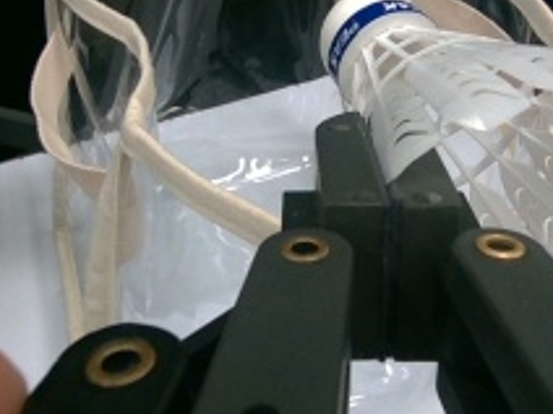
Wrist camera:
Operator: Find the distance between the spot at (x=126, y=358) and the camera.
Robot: 2.6 in
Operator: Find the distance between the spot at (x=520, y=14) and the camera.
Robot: 9.1 in
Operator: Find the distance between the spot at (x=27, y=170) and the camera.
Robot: 18.4 in
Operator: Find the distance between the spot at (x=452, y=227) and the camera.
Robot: 3.2 in
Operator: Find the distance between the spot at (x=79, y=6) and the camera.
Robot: 9.7 in
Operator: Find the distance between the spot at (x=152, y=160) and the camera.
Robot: 6.3 in
